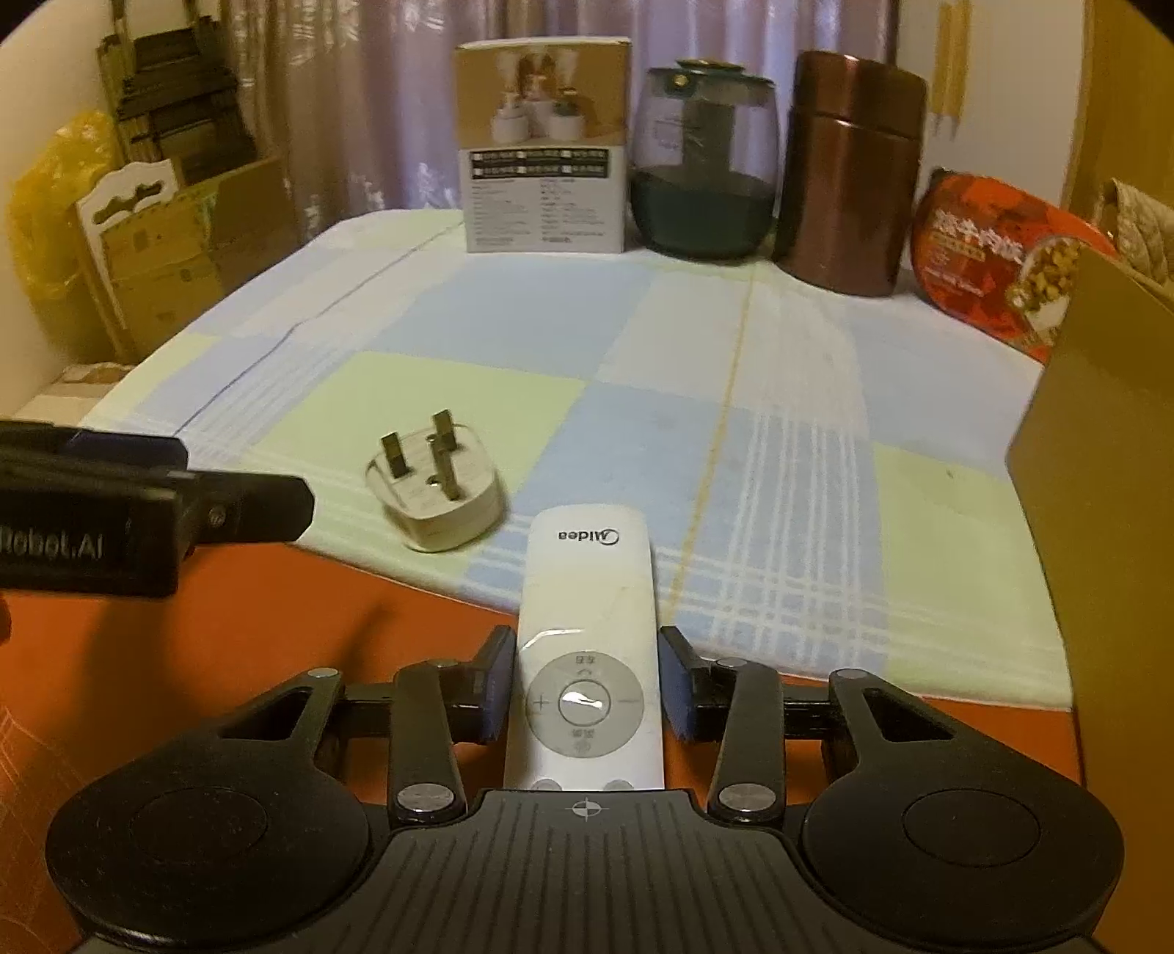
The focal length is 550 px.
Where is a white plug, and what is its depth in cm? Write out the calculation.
Position in the image: (434, 478)
Edge pixels: (385, 512), (488, 454)
Size in pixels = sqrt((488 - 385)^2 + (512 - 454)^2) = 118 px
Real size: about 4.4 cm
Depth = focal length * real size / size in pixels = 550 * 4.4 / 118 = 20.5 cm
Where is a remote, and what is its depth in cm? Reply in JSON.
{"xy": [585, 707], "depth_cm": 12.6}
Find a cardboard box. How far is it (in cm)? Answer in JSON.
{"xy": [540, 107], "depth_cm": 32.8}
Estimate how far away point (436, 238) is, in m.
0.457
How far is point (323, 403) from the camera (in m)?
0.269
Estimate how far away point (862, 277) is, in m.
0.363
